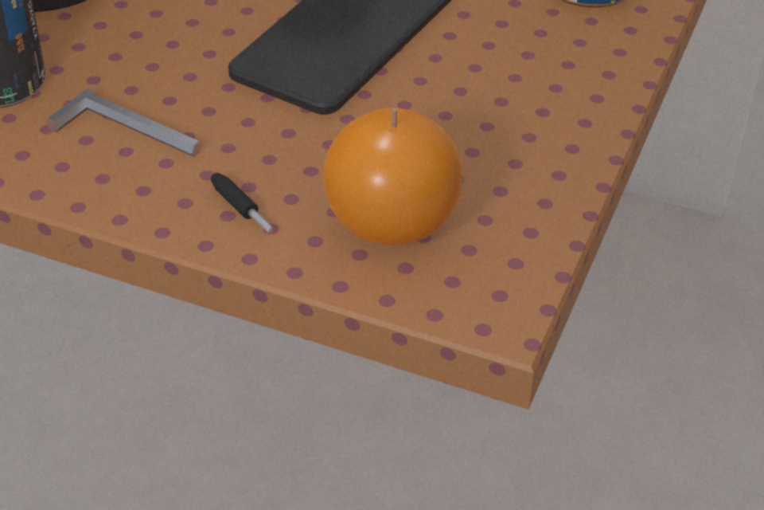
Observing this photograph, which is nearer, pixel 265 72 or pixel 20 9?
pixel 20 9

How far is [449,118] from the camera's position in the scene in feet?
2.592

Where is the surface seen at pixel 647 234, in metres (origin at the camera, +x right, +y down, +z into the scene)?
(0.322, -0.025, 1.705)

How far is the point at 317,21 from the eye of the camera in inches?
33.18

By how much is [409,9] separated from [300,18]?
6.7 centimetres

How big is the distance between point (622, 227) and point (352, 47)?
3.106 ft

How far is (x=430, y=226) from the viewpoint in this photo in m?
0.689

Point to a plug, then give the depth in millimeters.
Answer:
[239,200], 723 millimeters

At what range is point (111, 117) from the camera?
0.778m

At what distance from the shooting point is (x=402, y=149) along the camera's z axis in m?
0.672

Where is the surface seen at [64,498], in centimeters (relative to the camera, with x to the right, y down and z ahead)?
(-31.8, 24.3, 140.7)

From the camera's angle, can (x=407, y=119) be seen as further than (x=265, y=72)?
No

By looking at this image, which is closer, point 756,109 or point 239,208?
point 239,208

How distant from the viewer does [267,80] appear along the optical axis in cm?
80.0

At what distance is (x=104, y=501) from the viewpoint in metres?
1.405

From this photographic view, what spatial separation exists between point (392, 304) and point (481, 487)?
30.62 inches

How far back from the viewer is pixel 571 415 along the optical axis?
4.909ft
